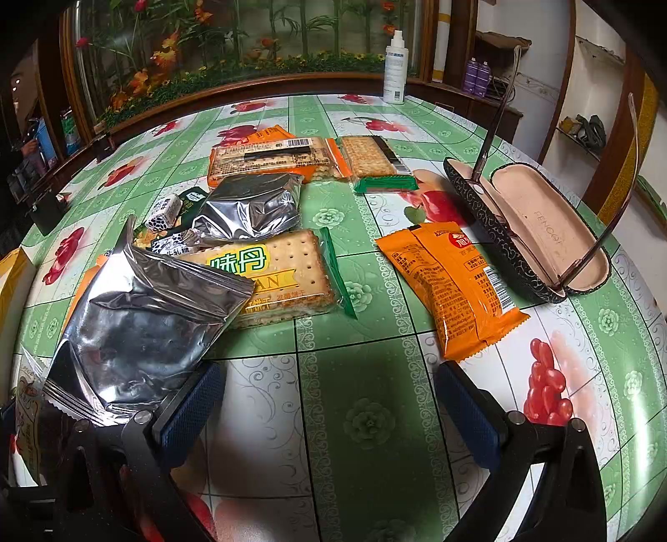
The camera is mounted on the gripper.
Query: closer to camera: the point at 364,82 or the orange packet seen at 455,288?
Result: The orange packet seen at 455,288 is nearer the lens.
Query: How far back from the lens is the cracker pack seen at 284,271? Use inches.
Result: I'd say 4.9 inches.
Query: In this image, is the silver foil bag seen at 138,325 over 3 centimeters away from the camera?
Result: yes
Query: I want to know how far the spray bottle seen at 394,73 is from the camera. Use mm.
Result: Maybe 362 millimeters.
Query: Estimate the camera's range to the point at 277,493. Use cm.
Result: It's 7.9 centimeters away.
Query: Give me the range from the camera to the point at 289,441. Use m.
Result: Estimated at 0.094 meters.
